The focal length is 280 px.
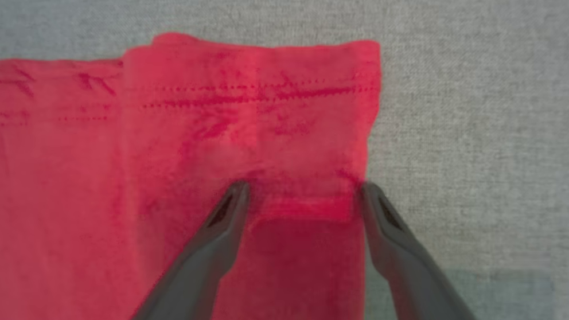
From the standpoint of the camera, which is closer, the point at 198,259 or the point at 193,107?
the point at 198,259

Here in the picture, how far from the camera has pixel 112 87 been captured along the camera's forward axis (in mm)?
129

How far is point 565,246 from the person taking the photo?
10.2 centimetres

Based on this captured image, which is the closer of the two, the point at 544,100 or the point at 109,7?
the point at 544,100

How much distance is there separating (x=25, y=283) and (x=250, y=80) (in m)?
0.128

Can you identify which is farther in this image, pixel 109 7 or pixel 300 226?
pixel 109 7

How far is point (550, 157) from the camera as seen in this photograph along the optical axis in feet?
0.345

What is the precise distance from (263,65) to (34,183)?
114mm

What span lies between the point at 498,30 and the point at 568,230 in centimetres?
8.5

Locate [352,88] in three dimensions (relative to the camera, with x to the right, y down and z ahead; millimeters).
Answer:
(27, -29, 113)

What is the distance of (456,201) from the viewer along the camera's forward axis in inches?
4.30

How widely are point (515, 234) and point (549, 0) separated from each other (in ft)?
0.323

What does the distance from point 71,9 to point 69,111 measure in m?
0.054

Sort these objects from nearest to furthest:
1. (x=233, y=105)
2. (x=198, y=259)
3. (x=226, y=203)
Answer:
(x=198, y=259)
(x=226, y=203)
(x=233, y=105)

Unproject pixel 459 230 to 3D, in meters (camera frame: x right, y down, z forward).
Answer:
(0.069, 0.028, 0.108)

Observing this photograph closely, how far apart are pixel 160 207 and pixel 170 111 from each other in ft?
0.136

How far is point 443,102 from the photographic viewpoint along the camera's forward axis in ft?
0.370

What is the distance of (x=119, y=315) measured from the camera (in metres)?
0.119

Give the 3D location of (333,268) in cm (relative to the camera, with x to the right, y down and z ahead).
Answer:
(2.0, 4.3, 11.1)

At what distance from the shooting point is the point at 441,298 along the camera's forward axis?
6.2cm

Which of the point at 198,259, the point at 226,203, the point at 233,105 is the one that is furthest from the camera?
the point at 233,105

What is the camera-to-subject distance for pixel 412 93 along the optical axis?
115 mm

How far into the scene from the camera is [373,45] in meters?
0.116
